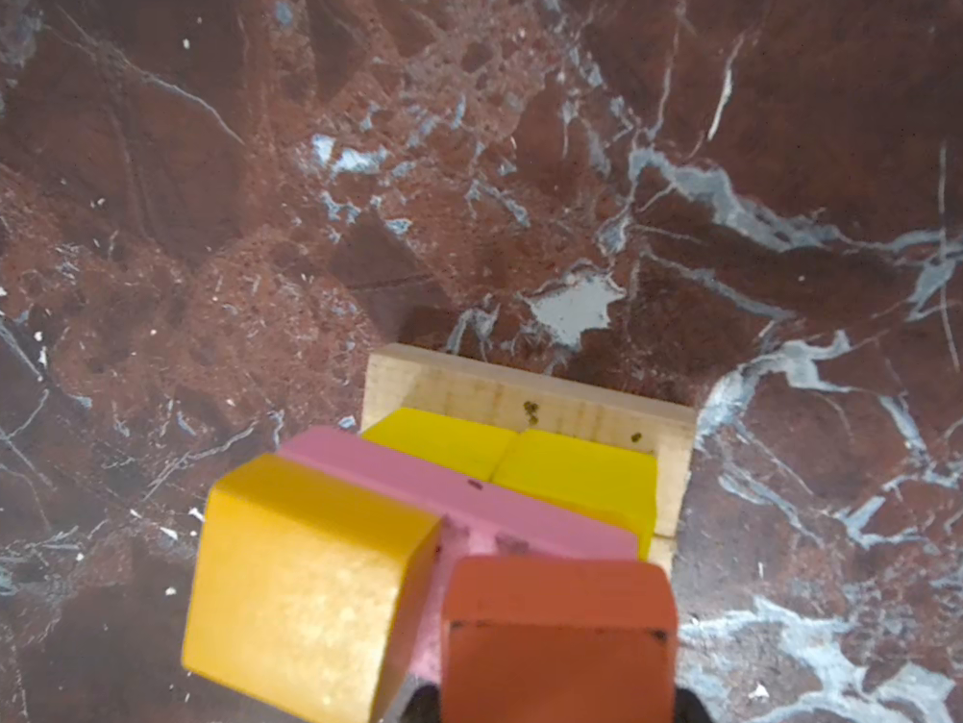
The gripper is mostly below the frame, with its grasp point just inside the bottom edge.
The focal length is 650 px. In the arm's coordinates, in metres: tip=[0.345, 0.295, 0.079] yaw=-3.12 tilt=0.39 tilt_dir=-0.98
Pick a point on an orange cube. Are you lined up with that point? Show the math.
Orange cube: pixel (307, 604)
Where the gripper would land: (539, 718)
Offset right in the image ~ -0.032 m
Offset up in the image ~ 0.018 m
Image right, in the arm's axes = (cos(yaw), sin(yaw)) = (cos(-3.12), sin(-3.12)) = (-1.000, -0.022)
Image up, in the arm's axes = (-sin(yaw), cos(yaw)) = (0.022, -1.000)
Move = offset right * image right + offset up * image up = -0.032 * (-1.000, -0.022) + 0.018 * (0.022, -1.000) = (0.032, -0.017) m
Goal = tip + move = (0.345, 0.295) + (0.032, -0.017) = (0.377, 0.278) m
Distance to move = sqrt(0.032**2 + (-0.017)**2) = 0.036 m
Lined up (within 0.02 m)? 0.036 >= 0.02, so no
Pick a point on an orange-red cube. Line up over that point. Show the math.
Orange-red cube: pixel (556, 613)
Where the gripper would land: (539, 718)
Offset right in the image ~ 0.004 m
Offset up in the image ~ 0.022 m
Image right, in the arm's axes = (cos(yaw), sin(yaw)) = (cos(-3.12), sin(-3.12)) = (-1.000, -0.022)
Image up, in the arm's axes = (-sin(yaw), cos(yaw)) = (0.022, -1.000)
Move = offset right * image right + offset up * image up = 0.004 * (-1.000, -0.022) + 0.022 * (0.022, -1.000) = (-0.004, -0.022) m
Goal = tip + move = (0.345, 0.295) + (-0.004, -0.022) = (0.341, 0.273) m
Distance to move = sqrt((-0.004)**2 + (-0.022)**2) = 0.022 m
Lined up already (within 0.02 m)? 0.022 >= 0.02, so no
